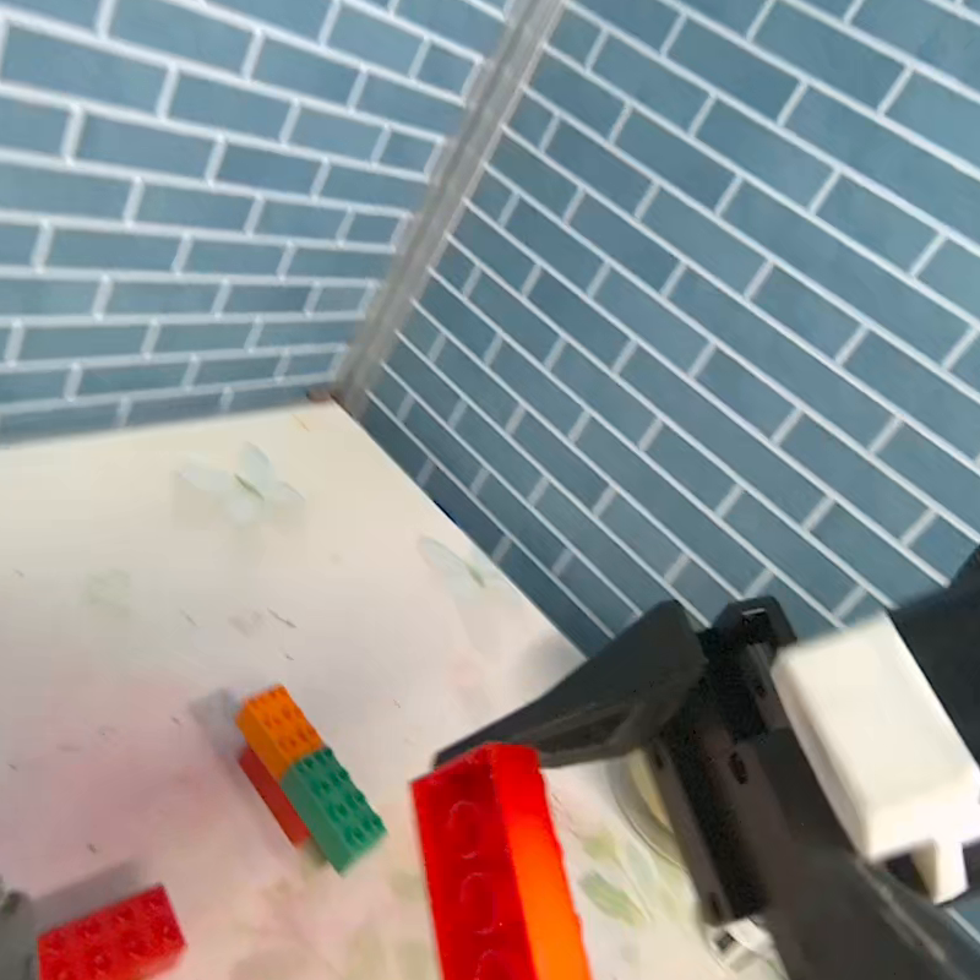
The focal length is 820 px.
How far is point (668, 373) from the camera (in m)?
0.77
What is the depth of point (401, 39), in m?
0.72
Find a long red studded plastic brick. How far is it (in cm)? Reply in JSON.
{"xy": [522, 898], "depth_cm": 18.3}
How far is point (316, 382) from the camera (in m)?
0.95
